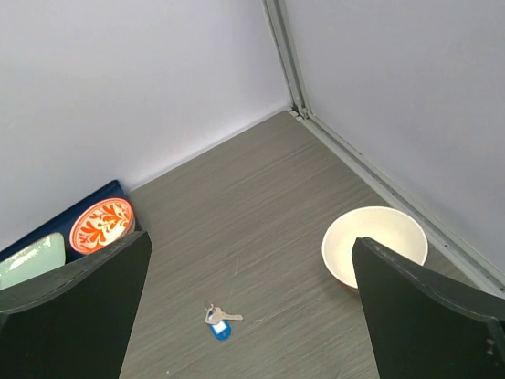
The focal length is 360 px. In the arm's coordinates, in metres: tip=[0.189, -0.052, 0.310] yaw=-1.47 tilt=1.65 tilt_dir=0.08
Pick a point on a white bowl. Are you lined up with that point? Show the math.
White bowl: pixel (373, 230)
Spot straight below the gripper: below the picture
Gap right in the picture ≈ 0.065 m
Gap up in the picture ≈ 0.195 m
Picture right, in the arm's axes = (cos(yaw), sin(yaw)) = (cos(-1.47), sin(-1.47)) = (0.101, -0.995)
Picture up, in the arm's axes = (-sin(yaw), cos(yaw)) = (0.995, 0.101)
Move = gap right × picture right + gap up × picture up = 0.065 × (0.101, -0.995) + 0.195 × (0.995, 0.101) = (0.201, -0.045) m
Target = tip + move = (0.189, -0.052) + (0.201, -0.045) = (0.390, -0.097) m
Length of the move = √(0.201² + (-0.045)²) = 0.206 m
Lined up (within 0.02 m)? 0.206 ≥ 0.02, so no
